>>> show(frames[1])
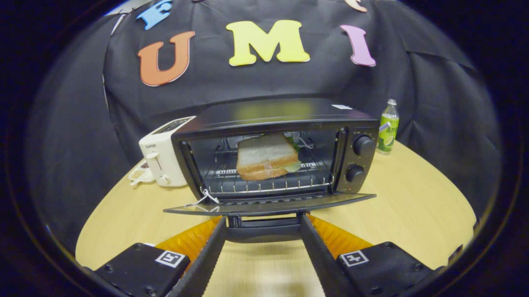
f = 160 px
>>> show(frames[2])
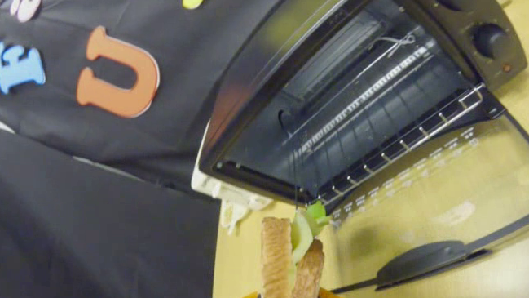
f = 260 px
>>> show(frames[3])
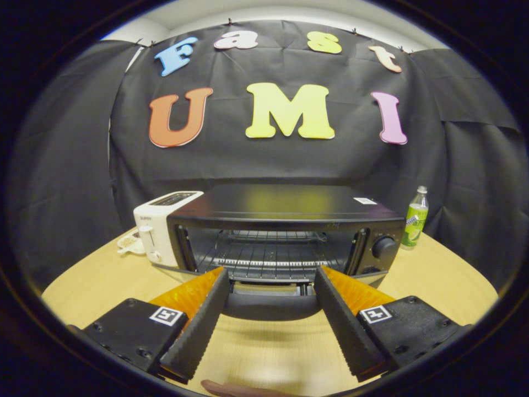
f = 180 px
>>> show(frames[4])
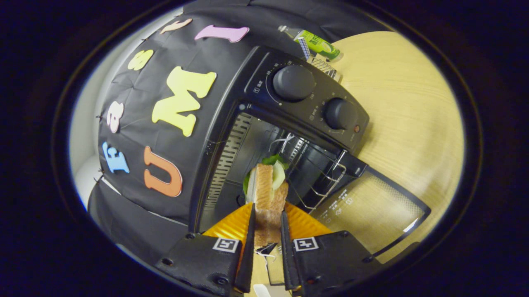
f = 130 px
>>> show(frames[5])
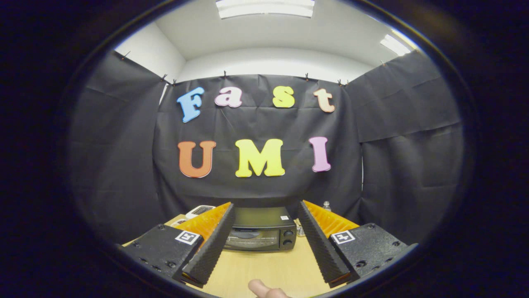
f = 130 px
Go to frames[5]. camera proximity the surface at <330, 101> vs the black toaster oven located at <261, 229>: the black toaster oven located at <261, 229>
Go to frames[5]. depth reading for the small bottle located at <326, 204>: 59 centimetres
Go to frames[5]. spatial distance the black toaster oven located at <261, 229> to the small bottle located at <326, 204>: 38 centimetres
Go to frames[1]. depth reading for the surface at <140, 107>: 57 centimetres
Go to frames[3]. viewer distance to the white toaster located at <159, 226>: 32 centimetres
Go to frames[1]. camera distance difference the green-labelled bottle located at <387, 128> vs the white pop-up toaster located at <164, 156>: 7 centimetres
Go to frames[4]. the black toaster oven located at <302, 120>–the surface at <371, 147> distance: 13 centimetres
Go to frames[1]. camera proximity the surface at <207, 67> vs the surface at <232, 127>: the surface at <232, 127>
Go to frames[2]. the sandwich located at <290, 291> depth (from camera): 11 centimetres
